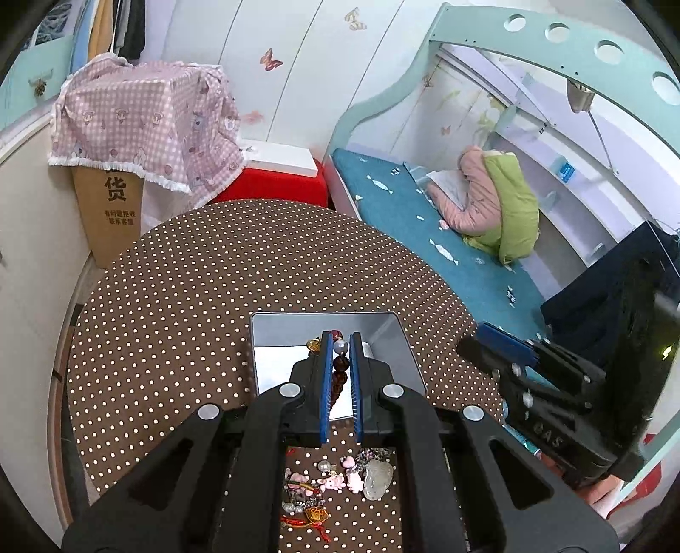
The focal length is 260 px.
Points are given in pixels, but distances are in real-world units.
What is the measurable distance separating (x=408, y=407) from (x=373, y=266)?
34.6cm

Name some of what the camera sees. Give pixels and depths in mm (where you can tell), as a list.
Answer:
- round table (170, 306): 241 mm
- clear stone pendant (378, 480)
- grey metal tin (395, 336): 255 mm
- dark red bead bracelet (341, 365)

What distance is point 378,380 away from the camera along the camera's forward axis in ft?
0.276

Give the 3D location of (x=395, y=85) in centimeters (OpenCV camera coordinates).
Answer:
(32.7, -111.3, 122.1)

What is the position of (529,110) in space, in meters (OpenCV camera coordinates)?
(1.383, -1.189, 1.235)

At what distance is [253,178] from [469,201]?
1125 mm

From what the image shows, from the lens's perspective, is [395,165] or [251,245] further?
[395,165]

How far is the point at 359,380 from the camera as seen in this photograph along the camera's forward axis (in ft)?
0.270

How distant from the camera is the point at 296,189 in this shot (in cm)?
128.8

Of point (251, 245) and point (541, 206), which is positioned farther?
point (541, 206)

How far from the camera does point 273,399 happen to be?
7.0cm

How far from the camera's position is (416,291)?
1.327 feet

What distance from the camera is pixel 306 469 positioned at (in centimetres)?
18.4

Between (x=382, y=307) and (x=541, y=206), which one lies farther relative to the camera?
(x=541, y=206)

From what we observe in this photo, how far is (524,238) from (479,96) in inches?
41.86

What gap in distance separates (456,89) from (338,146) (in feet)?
2.980

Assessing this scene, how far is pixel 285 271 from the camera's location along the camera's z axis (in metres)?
0.338

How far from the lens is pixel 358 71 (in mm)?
1143
